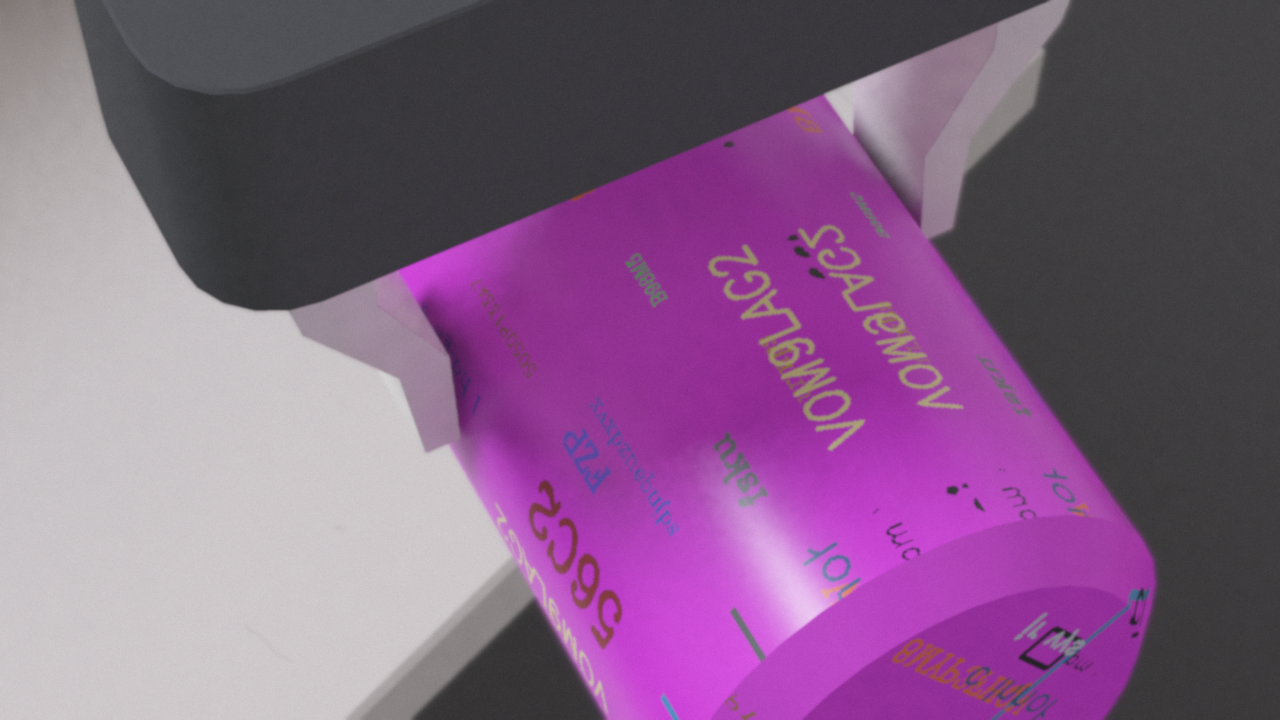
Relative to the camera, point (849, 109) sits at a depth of 0.916 m.
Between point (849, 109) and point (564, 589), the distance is 0.487 m.
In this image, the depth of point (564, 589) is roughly 0.442 m.
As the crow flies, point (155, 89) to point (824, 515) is 0.097 m.
